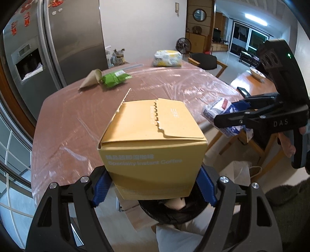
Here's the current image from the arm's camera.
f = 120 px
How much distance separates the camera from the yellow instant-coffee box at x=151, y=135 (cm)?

7.6 cm

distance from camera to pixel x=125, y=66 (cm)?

47.4 cm

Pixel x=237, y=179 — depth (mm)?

663 mm

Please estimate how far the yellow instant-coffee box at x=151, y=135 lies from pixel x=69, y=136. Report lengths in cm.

25.0 cm

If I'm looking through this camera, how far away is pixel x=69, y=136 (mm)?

230 mm

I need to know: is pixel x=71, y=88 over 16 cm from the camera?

yep

